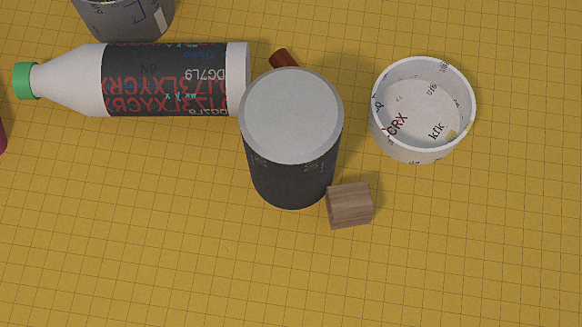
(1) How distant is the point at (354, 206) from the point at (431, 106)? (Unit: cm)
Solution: 12.2
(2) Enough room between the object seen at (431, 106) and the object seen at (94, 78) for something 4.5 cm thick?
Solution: Yes.
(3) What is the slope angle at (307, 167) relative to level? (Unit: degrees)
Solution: 90
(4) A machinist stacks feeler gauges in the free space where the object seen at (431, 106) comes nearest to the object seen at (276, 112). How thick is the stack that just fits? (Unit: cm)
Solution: 3.7
